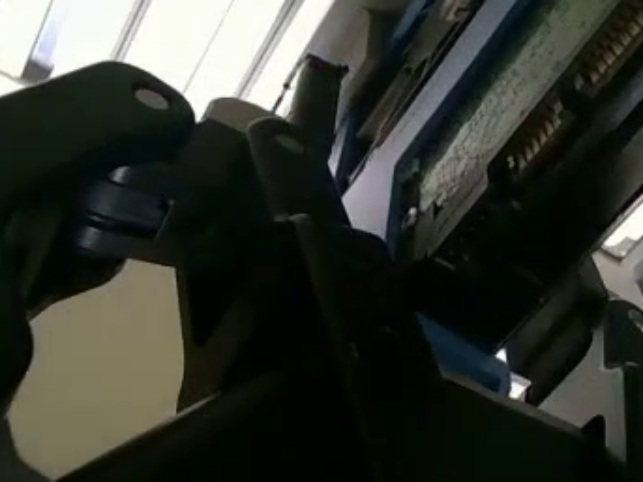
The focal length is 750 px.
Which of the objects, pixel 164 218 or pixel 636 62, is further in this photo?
pixel 164 218

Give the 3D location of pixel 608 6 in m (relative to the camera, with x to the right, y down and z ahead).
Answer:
(0.032, -0.027, 0.080)

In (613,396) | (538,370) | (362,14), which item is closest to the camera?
(613,396)

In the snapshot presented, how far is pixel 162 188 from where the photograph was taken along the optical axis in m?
0.10

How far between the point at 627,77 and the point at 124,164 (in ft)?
0.20

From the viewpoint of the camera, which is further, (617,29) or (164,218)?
(164,218)

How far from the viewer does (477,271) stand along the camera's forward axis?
9.6 centimetres

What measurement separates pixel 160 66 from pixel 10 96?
15.8cm

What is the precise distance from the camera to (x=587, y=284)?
0.411 feet

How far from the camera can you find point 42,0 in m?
0.24

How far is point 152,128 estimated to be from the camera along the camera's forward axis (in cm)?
10.1

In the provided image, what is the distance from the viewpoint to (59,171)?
0.09 m

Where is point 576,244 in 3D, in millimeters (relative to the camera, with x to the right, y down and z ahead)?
(32, 0, 90)

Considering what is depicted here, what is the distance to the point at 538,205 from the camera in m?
0.09

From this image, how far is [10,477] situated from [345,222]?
0.182ft

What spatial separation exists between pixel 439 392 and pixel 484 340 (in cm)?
2.5

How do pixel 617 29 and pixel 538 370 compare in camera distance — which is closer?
pixel 617 29

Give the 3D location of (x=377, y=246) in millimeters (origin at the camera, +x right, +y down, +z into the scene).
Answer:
(8, 1, 99)

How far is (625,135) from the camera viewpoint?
0.262 feet

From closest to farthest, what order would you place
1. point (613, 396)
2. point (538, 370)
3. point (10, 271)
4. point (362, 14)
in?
1. point (10, 271)
2. point (613, 396)
3. point (538, 370)
4. point (362, 14)

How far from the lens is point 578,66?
80 millimetres

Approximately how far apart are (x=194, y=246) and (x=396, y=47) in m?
0.11

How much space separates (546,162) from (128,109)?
0.06m
